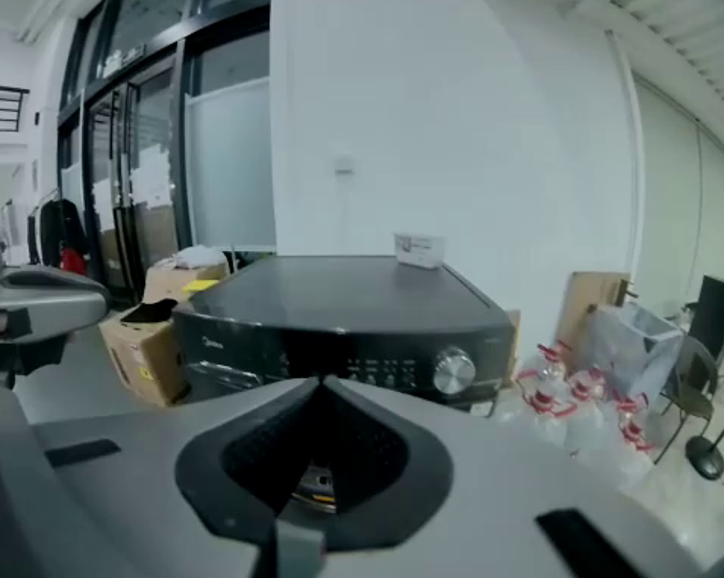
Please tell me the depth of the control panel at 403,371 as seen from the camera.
32.6 cm
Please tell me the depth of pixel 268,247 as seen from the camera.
155.8 cm
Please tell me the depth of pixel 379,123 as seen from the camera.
95.1 cm
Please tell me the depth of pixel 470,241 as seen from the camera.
113.3 cm
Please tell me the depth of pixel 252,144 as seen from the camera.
129.1 cm
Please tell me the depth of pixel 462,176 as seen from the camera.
102.3 cm
